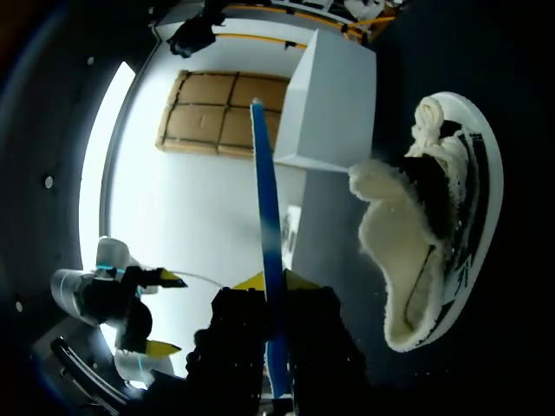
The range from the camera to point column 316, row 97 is 27.0 cm.
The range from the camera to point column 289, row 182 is 154.7 cm.
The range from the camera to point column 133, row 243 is 140.1 cm.
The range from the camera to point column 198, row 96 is 129.2 cm.
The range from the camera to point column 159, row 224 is 143.5 cm.
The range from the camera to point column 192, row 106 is 129.3 cm.
